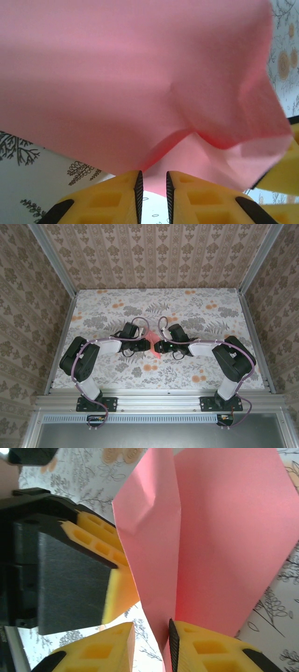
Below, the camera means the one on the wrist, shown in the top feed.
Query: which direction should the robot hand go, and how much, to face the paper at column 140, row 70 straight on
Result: 8 millimetres left, 47 millimetres up.
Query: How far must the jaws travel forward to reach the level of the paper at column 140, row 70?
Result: 38 millimetres.
